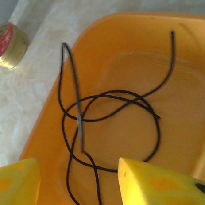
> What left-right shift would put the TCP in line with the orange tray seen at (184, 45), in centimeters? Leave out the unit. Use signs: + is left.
-10.3
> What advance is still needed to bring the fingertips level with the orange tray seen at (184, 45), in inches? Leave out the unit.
4.1
